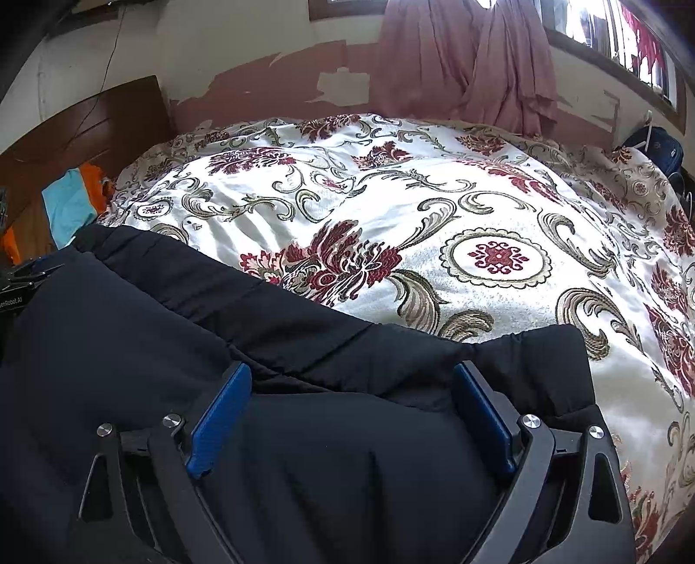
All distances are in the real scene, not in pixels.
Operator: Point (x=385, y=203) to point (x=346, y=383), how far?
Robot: Approximately 20.8cm.
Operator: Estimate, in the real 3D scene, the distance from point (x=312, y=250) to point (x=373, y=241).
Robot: Approximately 8.6cm.
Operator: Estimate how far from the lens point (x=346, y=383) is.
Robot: Approximately 12.1cm.
